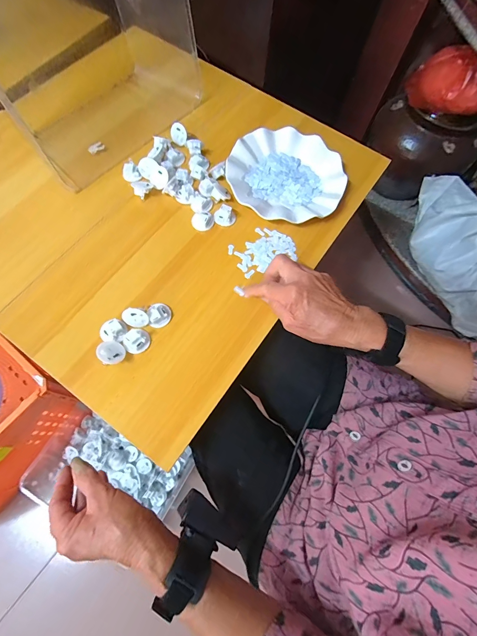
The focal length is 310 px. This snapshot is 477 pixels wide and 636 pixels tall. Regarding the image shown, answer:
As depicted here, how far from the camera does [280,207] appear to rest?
48.6 cm

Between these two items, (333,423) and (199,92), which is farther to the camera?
(199,92)

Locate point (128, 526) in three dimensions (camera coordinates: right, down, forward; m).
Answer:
(-0.104, 0.197, 0.294)

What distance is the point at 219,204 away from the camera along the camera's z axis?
18.80 inches

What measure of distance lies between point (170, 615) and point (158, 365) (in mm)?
242

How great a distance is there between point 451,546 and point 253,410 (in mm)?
292

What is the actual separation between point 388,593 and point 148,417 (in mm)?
274

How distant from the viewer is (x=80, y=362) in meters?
0.373

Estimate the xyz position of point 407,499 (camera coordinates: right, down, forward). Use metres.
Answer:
(0.154, 0.165, 0.288)

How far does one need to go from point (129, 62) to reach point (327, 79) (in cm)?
92.8

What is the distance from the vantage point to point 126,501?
1.024 feet

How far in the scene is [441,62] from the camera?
0.761m

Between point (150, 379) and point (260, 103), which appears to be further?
point (260, 103)

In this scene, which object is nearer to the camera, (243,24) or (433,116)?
(243,24)

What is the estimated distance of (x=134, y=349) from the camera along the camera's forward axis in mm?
388

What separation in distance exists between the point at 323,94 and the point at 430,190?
670 millimetres

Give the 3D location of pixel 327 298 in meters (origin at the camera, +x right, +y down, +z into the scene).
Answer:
(0.102, -0.022, 0.360)

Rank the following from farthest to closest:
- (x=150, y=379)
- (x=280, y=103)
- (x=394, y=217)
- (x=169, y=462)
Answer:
(x=394, y=217) > (x=280, y=103) > (x=150, y=379) > (x=169, y=462)

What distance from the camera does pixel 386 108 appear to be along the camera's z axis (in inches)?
36.52

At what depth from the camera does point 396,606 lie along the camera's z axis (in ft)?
0.810

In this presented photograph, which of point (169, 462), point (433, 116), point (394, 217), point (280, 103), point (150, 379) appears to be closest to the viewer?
point (169, 462)

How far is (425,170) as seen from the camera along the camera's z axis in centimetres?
94.2

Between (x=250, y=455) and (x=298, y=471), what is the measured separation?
0.065 metres
